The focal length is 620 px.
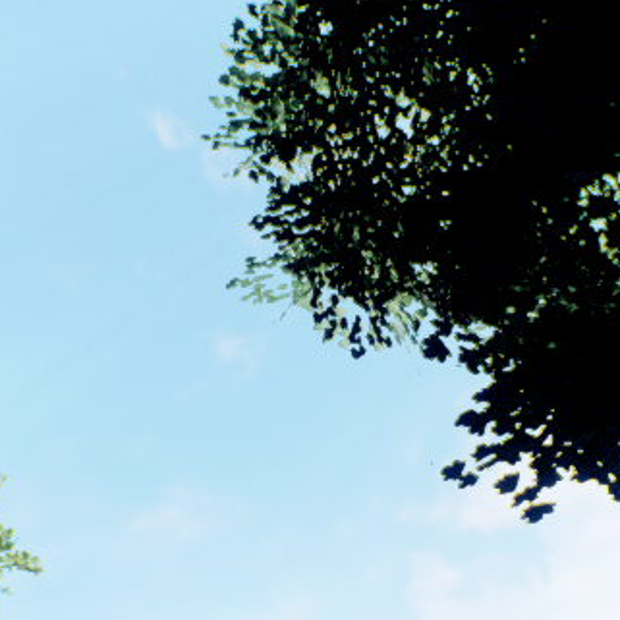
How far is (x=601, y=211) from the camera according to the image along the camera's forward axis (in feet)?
33.9

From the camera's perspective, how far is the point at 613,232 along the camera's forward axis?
888 cm

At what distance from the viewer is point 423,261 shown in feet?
45.1

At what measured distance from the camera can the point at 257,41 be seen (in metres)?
17.7

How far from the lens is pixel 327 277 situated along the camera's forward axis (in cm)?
1736

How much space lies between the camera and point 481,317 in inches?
673

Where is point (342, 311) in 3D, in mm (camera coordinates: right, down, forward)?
(1039, 158, 18442)

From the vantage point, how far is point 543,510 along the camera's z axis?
341 inches

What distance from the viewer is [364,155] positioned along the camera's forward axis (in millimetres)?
13303

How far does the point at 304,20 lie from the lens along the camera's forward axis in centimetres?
1533
